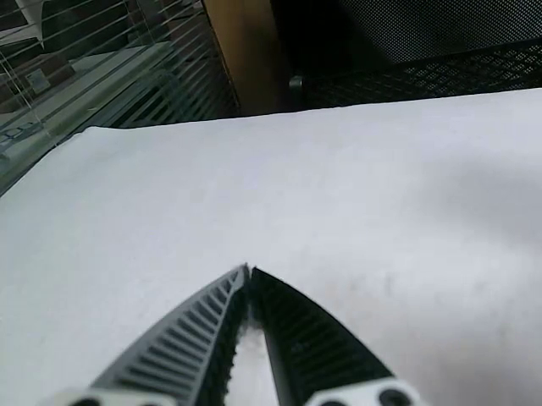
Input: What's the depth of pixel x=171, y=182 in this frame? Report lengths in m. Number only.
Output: 0.431
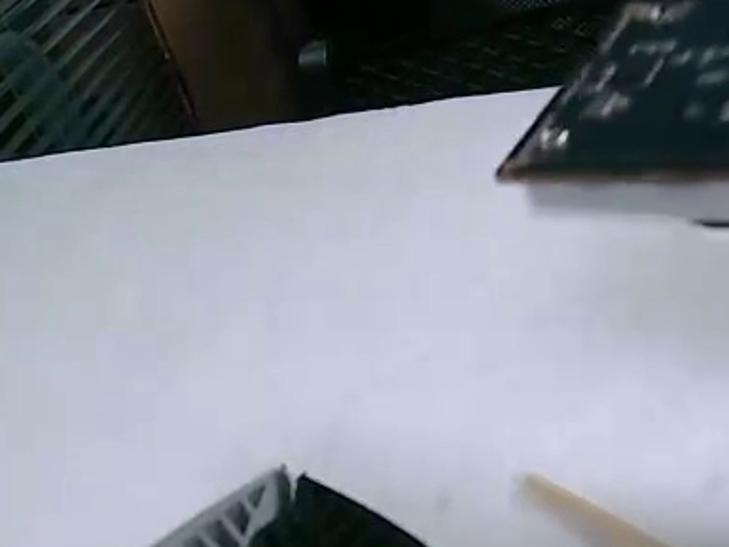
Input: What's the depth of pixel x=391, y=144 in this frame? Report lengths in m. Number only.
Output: 0.458
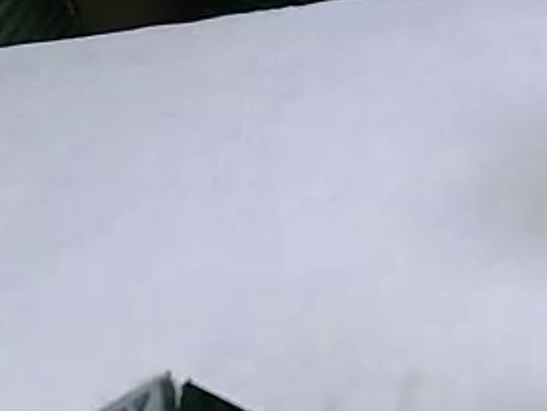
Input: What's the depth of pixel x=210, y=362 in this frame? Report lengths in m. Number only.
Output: 0.289
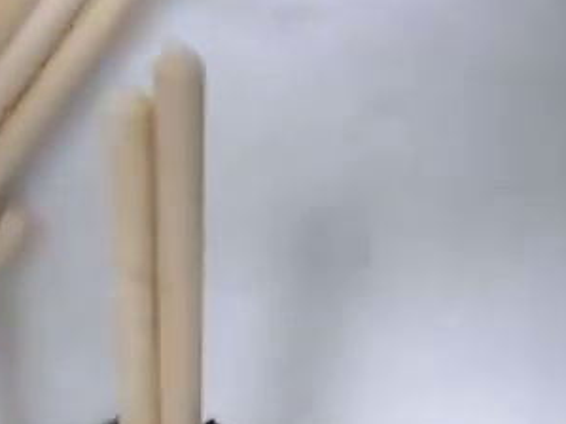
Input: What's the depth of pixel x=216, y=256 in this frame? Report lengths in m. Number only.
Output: 0.158
